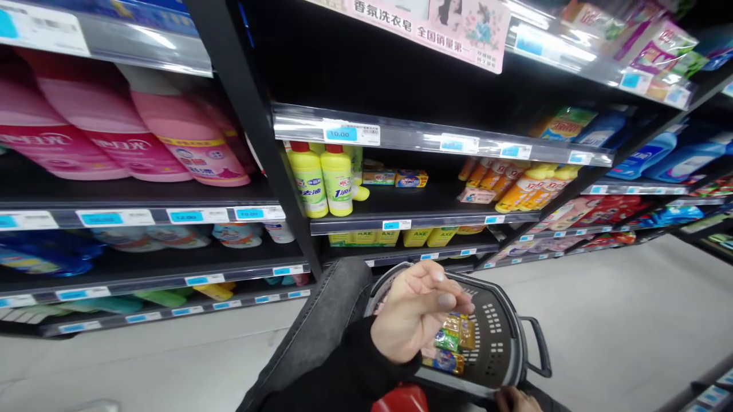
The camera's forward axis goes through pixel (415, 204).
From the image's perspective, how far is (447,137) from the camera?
0.319 metres

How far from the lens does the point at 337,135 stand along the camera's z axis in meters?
0.268

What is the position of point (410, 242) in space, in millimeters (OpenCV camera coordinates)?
(-19, 205, 744)

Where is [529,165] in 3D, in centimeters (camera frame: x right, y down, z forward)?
(35.5, -16.0, 57.6)

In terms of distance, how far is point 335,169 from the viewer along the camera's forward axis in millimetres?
361

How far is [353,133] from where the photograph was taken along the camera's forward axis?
0.274 metres

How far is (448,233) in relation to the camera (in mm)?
702

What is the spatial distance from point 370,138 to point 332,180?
150 mm

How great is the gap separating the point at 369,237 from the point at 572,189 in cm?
73.0

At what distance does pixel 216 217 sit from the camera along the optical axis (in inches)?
13.82

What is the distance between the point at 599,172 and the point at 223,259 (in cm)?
155.5

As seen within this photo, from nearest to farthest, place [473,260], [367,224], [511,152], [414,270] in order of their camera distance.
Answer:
1. [414,270]
2. [511,152]
3. [367,224]
4. [473,260]

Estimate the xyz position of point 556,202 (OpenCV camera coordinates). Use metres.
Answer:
(0.506, -0.011, 0.662)

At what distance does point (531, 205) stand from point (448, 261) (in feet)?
2.281

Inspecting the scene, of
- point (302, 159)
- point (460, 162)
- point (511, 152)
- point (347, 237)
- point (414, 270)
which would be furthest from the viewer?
point (460, 162)

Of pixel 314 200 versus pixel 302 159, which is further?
pixel 314 200

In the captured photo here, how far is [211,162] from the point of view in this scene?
0.341 meters

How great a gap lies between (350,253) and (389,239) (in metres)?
0.182

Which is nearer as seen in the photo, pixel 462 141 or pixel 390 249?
pixel 462 141

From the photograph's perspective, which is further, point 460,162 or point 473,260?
point 473,260

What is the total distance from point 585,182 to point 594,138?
8.36 inches

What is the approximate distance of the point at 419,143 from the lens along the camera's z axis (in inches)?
12.25

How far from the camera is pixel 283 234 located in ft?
2.027
